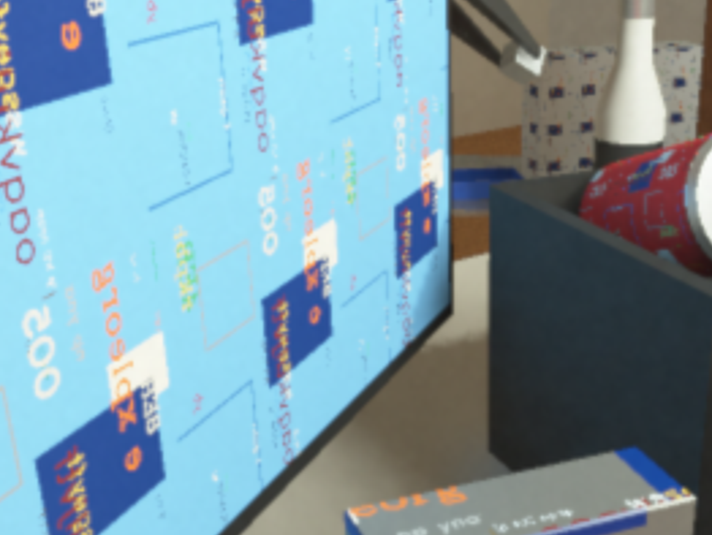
- Depth to the monitor at (31,340), please. Answer in millimeters.
- Estimated at 347mm.
- Depth to the can at (702,202), please. Answer in millimeters.
- Estimated at 553mm.
- Depth to pixel (604,463), please. Answer in millimeters.
- Estimated at 330mm.
- Depth to pixel (653,126), please. Answer in millimeters.
- Estimated at 959mm.
- Depth to pixel (585,408), please. Answer in millimeters.
- Estimated at 586mm.
- Depth to pixel (156,324), please. Answer in millimeters.
- Estimated at 404mm.
- How far is pixel (585,408) away from pixel (259,487) (millimeters)?
- approx 191mm
